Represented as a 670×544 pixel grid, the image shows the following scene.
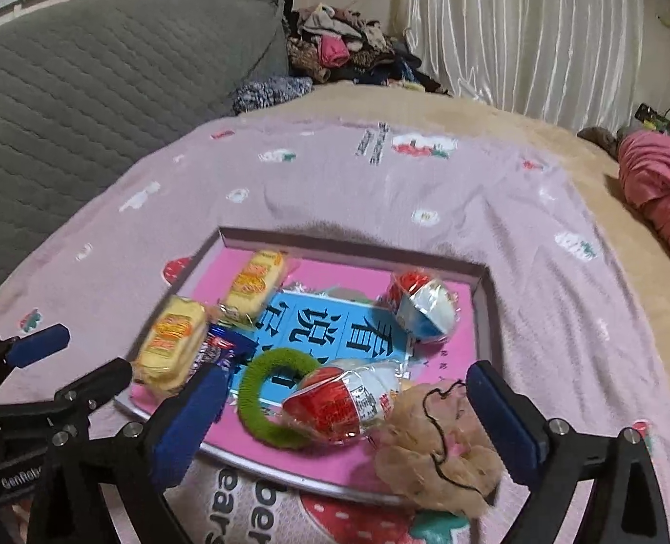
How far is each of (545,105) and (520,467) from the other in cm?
272.7

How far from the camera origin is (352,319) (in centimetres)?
27.2

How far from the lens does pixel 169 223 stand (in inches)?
15.36

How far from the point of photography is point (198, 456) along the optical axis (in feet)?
0.598

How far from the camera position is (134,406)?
0.191 m

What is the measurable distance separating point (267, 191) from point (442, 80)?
2096 millimetres

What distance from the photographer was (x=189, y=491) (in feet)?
0.523

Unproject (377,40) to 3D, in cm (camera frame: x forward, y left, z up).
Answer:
(142.1, -24.3, 142.6)

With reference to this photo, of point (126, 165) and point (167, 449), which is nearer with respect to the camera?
point (167, 449)

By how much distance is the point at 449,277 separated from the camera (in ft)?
0.969

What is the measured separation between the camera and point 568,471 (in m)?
0.043

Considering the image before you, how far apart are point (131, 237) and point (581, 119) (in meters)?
3.009

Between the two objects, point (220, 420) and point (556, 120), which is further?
point (556, 120)

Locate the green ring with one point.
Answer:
(277, 406)

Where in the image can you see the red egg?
[336, 404]

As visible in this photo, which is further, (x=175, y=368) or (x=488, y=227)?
(x=488, y=227)

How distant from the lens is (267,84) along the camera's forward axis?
1034mm

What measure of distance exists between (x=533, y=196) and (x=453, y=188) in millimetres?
157

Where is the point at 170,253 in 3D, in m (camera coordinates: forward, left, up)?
(0.345, 0.212, 0.024)
